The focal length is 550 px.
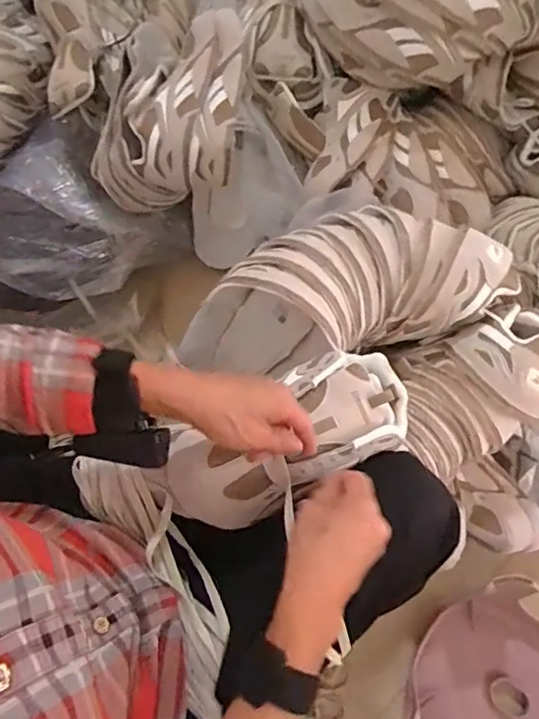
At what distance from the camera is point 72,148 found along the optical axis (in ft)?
2.94

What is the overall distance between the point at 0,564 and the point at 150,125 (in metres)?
0.69

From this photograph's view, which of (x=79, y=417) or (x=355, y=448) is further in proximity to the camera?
(x=355, y=448)

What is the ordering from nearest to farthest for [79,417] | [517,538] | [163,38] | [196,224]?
[79,417], [517,538], [163,38], [196,224]

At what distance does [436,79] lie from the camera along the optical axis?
32.68 inches

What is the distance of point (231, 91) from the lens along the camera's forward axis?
77.4cm

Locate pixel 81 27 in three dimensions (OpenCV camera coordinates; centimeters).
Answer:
(-29.6, -52.3, 86.0)

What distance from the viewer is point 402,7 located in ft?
2.48

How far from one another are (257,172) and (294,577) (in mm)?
721

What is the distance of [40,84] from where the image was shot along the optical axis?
914 millimetres

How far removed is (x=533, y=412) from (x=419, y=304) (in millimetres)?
187

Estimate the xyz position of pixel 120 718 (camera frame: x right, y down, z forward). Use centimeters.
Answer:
(-9.6, 23.0, 35.0)

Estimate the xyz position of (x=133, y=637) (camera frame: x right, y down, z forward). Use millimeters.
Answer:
(-98, 201, 395)

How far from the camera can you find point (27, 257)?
873 millimetres

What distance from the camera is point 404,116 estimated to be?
890 millimetres

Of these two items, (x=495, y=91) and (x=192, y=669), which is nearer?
(x=192, y=669)

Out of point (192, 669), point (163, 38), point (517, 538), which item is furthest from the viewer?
point (163, 38)

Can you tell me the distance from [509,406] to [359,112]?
52.5 centimetres

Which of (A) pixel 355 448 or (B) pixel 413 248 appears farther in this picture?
(B) pixel 413 248

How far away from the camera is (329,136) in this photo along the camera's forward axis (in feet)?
2.98

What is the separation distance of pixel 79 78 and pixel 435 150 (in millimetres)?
558

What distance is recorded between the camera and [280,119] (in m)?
0.90

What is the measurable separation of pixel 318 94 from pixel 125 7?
33.8 cm
